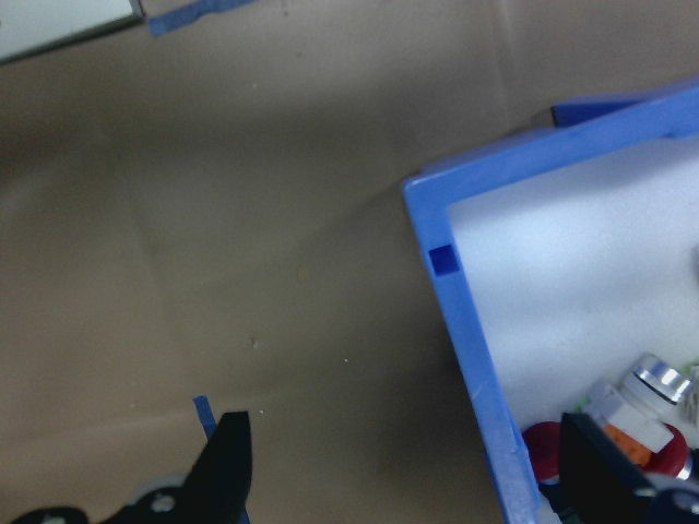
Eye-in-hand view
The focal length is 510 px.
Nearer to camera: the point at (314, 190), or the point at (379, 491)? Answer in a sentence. The nearer one is the point at (314, 190).
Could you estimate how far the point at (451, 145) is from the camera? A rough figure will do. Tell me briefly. Looks like 30 centimetres.
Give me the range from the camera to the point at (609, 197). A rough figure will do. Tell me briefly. 29 centimetres, roughly.
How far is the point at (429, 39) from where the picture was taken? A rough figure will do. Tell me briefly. 28 centimetres, roughly.
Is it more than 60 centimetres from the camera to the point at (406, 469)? No.
